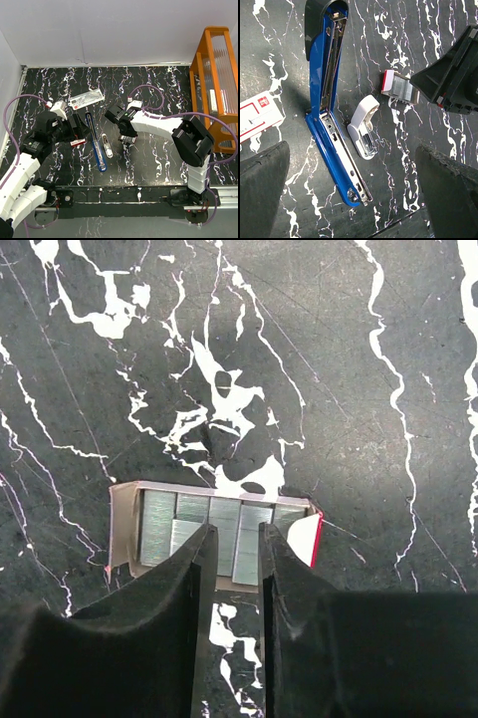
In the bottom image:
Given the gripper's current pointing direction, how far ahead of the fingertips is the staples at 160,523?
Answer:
Approximately 16 millimetres.
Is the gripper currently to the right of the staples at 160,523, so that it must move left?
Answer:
Yes.
